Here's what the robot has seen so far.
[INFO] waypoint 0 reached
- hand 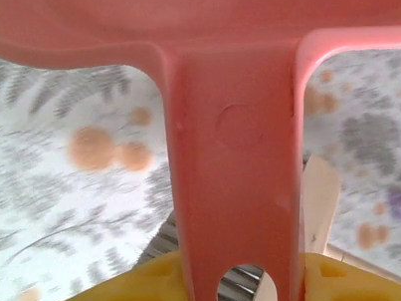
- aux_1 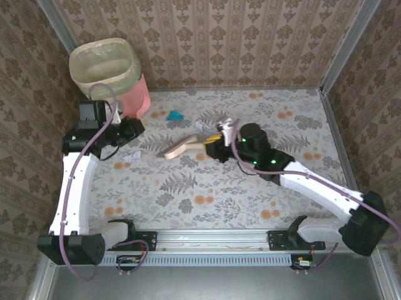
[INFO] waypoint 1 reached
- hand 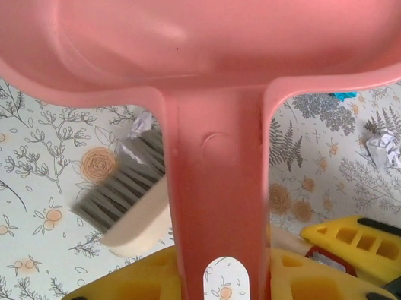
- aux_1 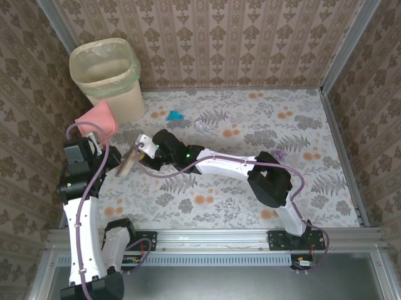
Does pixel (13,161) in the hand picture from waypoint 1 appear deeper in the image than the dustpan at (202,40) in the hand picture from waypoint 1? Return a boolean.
true
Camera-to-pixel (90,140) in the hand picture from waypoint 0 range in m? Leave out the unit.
0.364
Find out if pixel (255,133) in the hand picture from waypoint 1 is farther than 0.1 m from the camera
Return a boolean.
false
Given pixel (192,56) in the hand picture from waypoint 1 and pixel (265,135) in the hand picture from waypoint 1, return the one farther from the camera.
pixel (192,56) in the hand picture from waypoint 1
